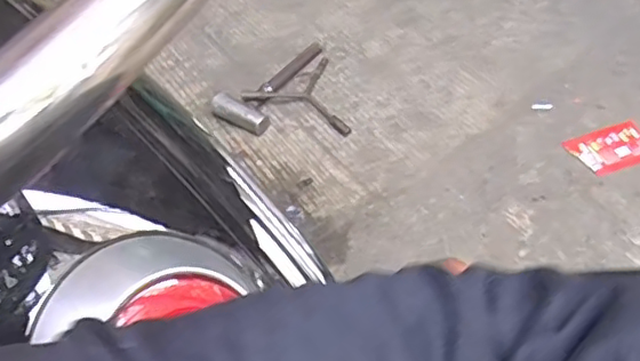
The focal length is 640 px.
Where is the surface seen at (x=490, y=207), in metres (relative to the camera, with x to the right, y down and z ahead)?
(0.311, 0.049, 1.157)

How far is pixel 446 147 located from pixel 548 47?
15.51 inches

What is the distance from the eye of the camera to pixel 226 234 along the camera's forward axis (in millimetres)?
415

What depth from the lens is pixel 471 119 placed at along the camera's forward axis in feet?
4.22

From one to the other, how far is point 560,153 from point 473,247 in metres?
0.29

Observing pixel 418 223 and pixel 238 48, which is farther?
pixel 238 48

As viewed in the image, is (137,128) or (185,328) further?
(137,128)

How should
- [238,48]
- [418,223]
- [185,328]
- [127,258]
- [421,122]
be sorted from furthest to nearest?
[238,48]
[421,122]
[418,223]
[127,258]
[185,328]

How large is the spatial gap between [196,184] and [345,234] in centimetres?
76.9

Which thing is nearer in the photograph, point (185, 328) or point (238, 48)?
point (185, 328)

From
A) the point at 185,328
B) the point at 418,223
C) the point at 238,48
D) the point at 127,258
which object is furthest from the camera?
the point at 238,48

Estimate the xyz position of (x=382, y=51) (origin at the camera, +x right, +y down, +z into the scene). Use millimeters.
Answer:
(141, -290, 1437)

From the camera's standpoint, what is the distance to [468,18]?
1.47m

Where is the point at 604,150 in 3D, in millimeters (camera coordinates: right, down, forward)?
(540, -58, 1209)

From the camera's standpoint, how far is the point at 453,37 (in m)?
1.44

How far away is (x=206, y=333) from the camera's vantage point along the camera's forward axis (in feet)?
0.79

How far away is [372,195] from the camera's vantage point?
47.05 inches

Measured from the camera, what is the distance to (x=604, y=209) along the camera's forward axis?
1.13 m

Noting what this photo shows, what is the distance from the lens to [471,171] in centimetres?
123.4

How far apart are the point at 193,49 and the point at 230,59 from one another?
11.7 centimetres

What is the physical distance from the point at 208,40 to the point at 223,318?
1387mm

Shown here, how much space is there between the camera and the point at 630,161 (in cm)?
118.9

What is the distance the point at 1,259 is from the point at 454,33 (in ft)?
3.95
